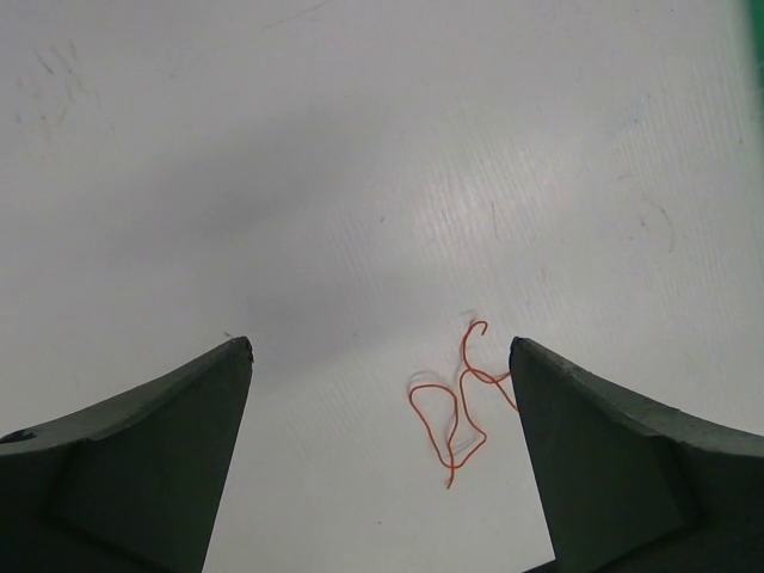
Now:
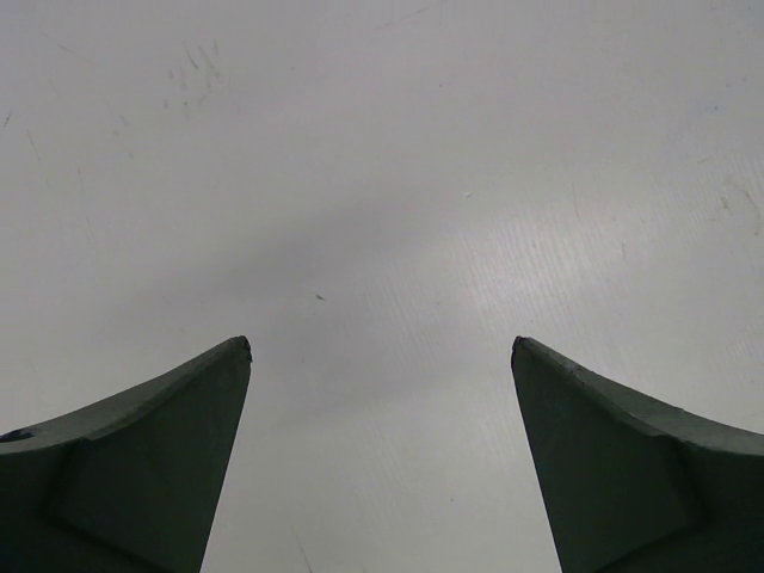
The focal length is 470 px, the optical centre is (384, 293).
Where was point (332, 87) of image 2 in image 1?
[221, 98]
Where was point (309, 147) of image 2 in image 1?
[201, 169]
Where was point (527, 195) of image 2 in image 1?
[444, 217]
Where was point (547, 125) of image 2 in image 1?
[464, 141]
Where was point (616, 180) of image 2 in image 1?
[537, 199]
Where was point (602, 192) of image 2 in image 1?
[522, 212]
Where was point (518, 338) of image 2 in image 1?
on the gripper
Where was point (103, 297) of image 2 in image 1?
out of view
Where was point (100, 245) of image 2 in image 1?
out of view
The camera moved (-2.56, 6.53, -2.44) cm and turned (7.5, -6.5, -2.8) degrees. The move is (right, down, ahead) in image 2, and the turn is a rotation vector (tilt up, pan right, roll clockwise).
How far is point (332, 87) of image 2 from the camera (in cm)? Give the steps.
Match in image 1: (221, 98)
Lens distortion: small
Corrected for the turn = (221, 98) rotated by (-7.5, 6.5, 2.8) degrees = (292, 166)
Parallax in y = 166 - 87 = 79 px
Pixels from centre = 166 - 293 = -127 px
Depth = (focal length × move down - pixels from centre × move ahead) / parallax = (470 × 6.53 - (-127) × (-2.44)) / 79 = (3069.1 - 309.88) / 79 = 2759.22 / 79 = 34.9 cm
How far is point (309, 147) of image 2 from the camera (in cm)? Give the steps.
Match in image 1: (201, 169)
Lens distortion: small
Corrected for the turn = (201, 169) rotated by (-7.5, 6.5, 2.8) degrees = (268, 229)
Parallax in y = 229 - 147 = 82 px
Pixels from centre = 229 - 293 = -64 px
Depth = (focal length × move down - pixels from centre × move ahead) / parallax = (470 × 6.53 - (-64) × (-2.44)) / 82 = (3069.1 - 156.16) / 82 = 2912.94 / 82 = 35.5 cm
